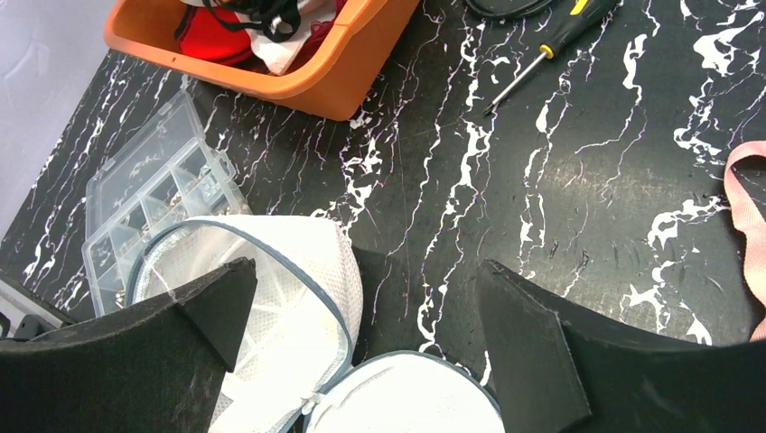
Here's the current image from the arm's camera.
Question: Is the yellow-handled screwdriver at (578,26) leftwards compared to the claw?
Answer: no

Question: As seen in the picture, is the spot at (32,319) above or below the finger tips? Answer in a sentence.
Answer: In the picture, the spot at (32,319) is below the finger tips.

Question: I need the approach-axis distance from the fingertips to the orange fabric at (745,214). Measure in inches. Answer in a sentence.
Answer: The remaining forward travel before the fingers are even with the orange fabric at (745,214) is 3.1 inches.

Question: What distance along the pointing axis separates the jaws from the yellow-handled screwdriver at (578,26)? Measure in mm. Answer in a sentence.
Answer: Depth-wise, along the approach, the yellow-handled screwdriver at (578,26) lies in front of the fingers by 257 millimeters.

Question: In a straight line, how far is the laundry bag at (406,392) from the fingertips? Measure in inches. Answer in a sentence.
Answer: The gap between the jaw tips and the laundry bag at (406,392) is about 7.0 inches.

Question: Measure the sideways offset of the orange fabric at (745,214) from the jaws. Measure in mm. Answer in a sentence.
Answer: Lining my fingers up with the orange fabric at (745,214) takes a sideways move of 243 millimeters right.

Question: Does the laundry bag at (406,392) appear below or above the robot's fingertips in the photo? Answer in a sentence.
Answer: In the photo, the laundry bag at (406,392) is below the robot's fingertips.

